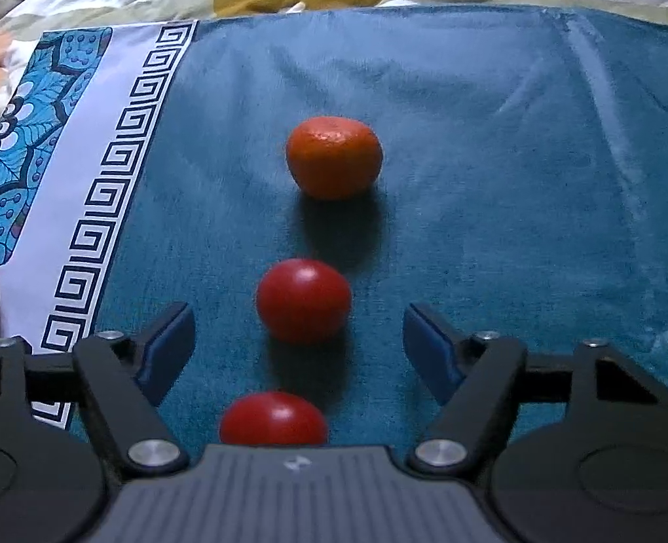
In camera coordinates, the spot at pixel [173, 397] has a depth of 17.6 centimetres.
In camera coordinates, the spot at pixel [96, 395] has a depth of 7.3 centimetres.
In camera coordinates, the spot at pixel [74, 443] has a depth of 5.7 centimetres.
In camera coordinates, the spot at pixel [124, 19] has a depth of 61.6 centimetres.
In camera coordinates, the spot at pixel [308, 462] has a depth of 6.1 centimetres.
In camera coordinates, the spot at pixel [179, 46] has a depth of 26.5 centimetres.
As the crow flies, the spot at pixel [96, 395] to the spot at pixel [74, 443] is 1.7 centimetres.
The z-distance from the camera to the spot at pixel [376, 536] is 4.8 centimetres.
